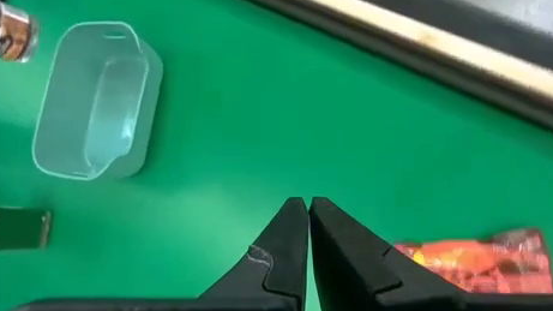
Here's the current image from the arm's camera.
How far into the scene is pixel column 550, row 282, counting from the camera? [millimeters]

approximately 260 millimeters

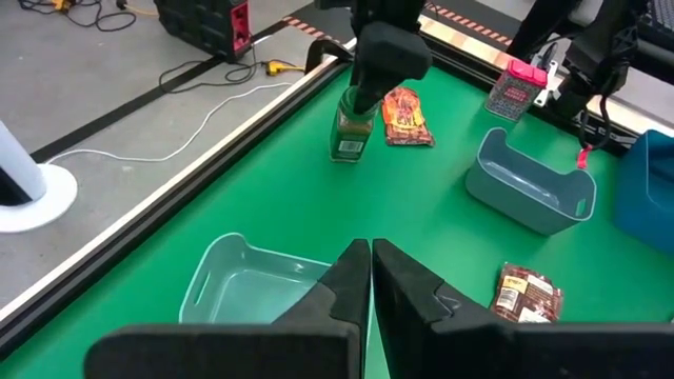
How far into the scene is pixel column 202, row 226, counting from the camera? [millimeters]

approximately 385 millimeters

